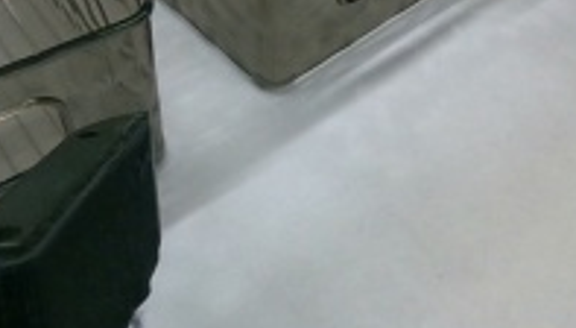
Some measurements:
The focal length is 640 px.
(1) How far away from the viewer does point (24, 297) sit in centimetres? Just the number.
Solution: 6.6
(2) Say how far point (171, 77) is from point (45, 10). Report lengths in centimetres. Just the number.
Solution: 7.0
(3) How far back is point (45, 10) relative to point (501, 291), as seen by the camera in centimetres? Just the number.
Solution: 6.8
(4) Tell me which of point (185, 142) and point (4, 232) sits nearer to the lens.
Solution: point (4, 232)
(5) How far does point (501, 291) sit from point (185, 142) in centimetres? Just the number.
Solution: 13.0
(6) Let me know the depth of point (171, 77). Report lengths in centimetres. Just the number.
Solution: 27.1
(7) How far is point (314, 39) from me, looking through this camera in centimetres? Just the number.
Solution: 25.9
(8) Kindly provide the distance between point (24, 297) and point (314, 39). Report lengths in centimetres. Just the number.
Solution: 20.7
